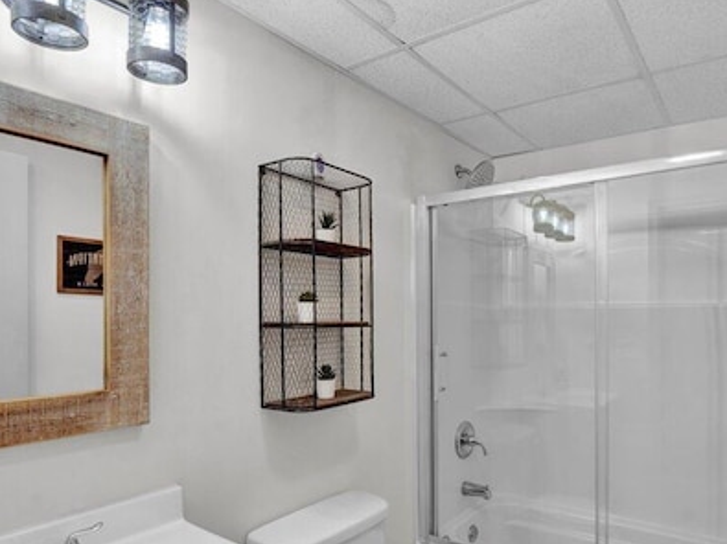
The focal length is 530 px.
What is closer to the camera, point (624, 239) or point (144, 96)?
point (144, 96)

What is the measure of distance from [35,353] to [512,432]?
1.81 m

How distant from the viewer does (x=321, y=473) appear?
5.85 feet

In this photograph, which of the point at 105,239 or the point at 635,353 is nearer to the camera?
the point at 105,239

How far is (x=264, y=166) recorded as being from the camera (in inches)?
65.8

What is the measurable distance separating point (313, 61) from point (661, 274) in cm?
151

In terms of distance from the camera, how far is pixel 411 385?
2215 millimetres

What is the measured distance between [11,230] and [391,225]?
1.29 m

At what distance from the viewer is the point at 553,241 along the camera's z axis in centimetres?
210

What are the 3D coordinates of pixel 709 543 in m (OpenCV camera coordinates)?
(1.35, 1.06, 1.85)

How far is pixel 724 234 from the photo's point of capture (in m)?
1.86

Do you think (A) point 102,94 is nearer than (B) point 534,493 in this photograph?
Yes

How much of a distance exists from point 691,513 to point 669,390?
50cm

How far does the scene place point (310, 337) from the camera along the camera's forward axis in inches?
70.8

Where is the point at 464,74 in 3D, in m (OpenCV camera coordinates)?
(0.37, -0.71, 1.93)

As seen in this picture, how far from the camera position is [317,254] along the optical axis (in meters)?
1.77

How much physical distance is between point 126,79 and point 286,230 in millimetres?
576

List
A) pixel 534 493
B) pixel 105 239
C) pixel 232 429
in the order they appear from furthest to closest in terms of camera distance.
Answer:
pixel 534 493, pixel 232 429, pixel 105 239

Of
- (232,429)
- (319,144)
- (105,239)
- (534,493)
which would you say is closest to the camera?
(105,239)

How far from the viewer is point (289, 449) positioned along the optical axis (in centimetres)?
170

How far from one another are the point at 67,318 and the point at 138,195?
331 millimetres

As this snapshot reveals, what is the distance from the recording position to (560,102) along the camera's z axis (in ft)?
6.91

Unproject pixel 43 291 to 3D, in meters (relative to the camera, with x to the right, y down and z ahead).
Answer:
(-0.68, 0.05, 1.23)
